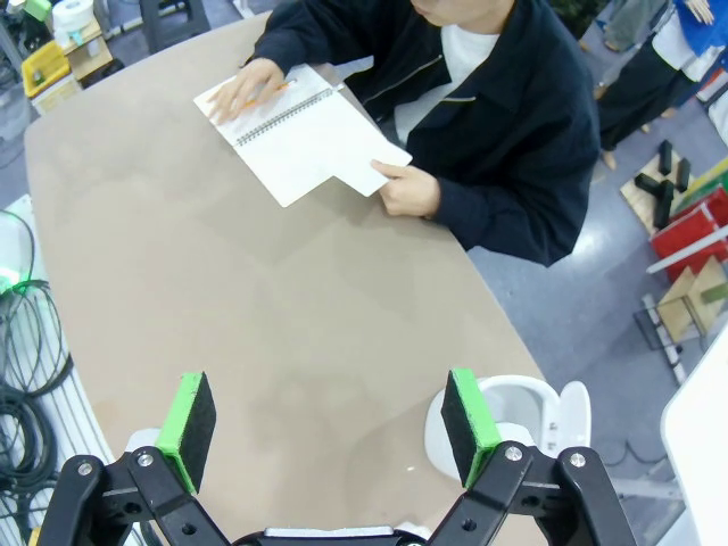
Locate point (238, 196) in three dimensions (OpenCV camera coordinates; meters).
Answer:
(-0.189, -0.129, 0.595)

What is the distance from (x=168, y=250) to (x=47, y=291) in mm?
337

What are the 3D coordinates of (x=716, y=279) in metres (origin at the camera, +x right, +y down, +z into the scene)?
(1.572, -0.012, 1.366)

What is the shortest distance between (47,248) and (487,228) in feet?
2.299

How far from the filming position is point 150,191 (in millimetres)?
579

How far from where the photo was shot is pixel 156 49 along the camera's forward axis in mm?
1587

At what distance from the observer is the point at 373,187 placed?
614 mm

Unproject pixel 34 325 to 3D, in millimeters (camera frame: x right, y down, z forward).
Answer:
(-635, 85, 616)

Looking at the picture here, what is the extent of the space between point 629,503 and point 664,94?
1757mm

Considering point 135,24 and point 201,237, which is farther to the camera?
point 135,24

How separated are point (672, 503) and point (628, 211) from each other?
4.944ft

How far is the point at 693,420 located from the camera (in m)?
0.589

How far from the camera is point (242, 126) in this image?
632 millimetres

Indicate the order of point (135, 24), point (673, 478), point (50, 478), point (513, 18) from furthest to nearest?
point (135, 24), point (673, 478), point (50, 478), point (513, 18)

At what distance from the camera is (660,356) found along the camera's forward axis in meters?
1.572

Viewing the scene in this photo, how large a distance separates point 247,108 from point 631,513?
205.7cm

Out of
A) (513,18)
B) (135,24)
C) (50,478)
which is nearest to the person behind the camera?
(513,18)

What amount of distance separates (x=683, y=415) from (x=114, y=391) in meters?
0.963

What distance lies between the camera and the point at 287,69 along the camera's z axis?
625 mm

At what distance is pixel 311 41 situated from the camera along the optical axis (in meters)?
0.636

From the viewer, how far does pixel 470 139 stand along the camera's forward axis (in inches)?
23.13

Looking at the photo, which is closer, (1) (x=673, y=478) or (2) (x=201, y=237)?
(2) (x=201, y=237)
